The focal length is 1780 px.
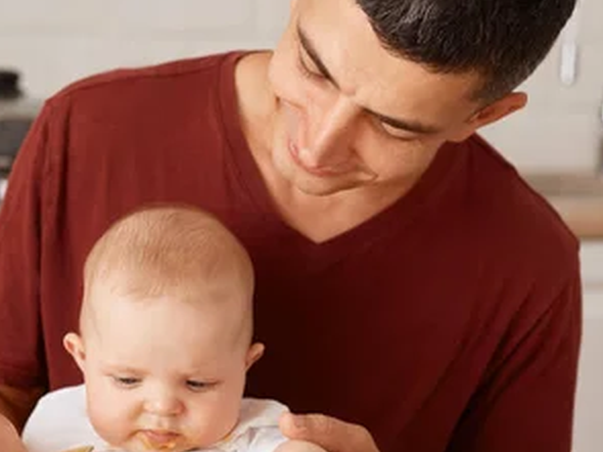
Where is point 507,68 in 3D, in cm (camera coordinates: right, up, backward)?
(18, 14, -157)

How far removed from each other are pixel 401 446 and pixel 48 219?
17.6 inches

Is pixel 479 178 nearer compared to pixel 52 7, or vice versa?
pixel 479 178

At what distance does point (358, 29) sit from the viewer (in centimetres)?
153

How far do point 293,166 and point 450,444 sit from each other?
0.47m

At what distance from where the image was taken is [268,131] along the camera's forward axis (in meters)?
1.84

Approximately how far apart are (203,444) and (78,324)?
231 millimetres

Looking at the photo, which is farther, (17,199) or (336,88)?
(17,199)

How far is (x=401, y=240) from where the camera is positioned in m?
1.85

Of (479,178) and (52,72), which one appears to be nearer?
(479,178)

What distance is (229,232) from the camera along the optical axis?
1791mm

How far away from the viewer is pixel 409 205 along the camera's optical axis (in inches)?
73.1

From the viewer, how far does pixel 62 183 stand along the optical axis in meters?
1.87

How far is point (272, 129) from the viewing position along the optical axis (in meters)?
1.83

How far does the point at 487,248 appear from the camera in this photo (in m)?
1.87

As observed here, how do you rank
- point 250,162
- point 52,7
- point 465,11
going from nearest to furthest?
1. point 465,11
2. point 250,162
3. point 52,7

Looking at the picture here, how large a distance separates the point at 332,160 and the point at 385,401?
377 mm

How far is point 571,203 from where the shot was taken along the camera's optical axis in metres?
3.00

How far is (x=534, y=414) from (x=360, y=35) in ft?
1.82

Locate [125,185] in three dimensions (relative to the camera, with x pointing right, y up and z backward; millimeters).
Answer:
(-184, 43, -1859)

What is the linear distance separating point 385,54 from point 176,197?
40 centimetres

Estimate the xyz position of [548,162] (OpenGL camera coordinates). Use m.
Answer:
(0.50, 0.13, -3.64)

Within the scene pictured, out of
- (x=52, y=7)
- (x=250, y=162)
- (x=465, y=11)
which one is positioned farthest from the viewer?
(x=52, y=7)
